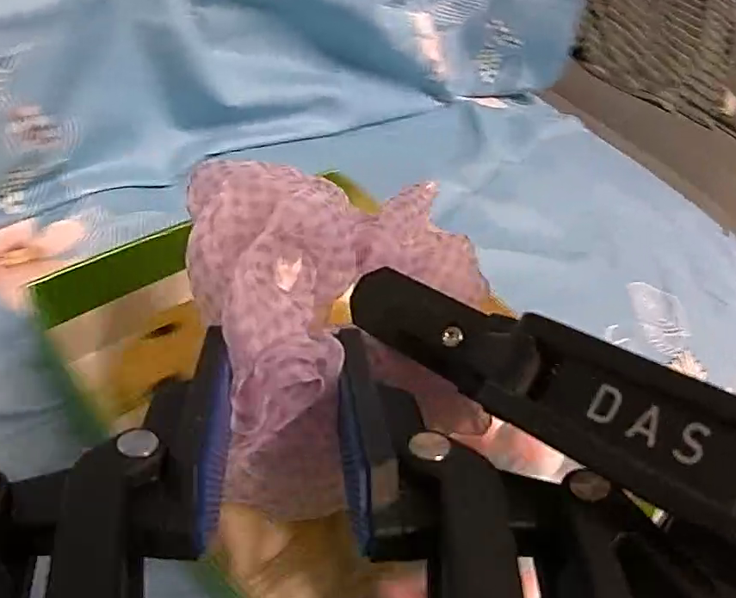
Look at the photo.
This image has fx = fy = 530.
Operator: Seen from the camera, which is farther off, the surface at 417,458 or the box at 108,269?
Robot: I think the box at 108,269.
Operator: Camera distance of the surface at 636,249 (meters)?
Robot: It's roughly 0.486 m from the lens.
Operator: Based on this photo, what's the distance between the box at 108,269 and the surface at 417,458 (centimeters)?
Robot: Around 19.5 cm.
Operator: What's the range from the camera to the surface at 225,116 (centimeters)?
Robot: 40.4 cm.
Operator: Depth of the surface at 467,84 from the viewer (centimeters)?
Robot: That's 61.1 cm.
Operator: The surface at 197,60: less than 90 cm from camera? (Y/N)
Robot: Y
